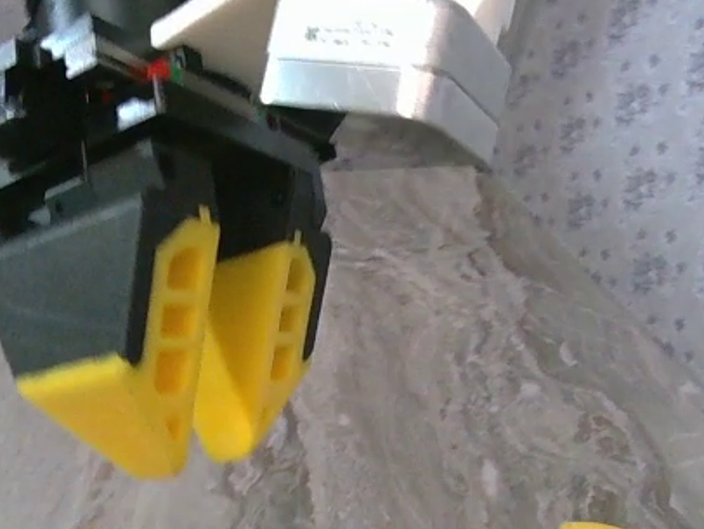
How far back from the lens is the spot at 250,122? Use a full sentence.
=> The camera sees the spot at 250,122 at a depth of 6.8 in.
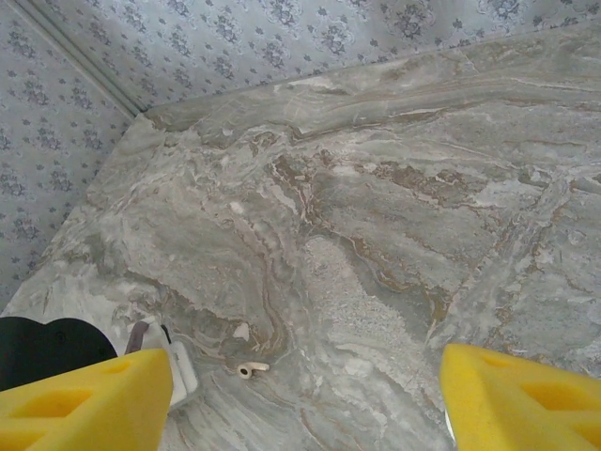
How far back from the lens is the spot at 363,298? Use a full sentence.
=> The camera sees the spot at 363,298 at a depth of 13.6 in.
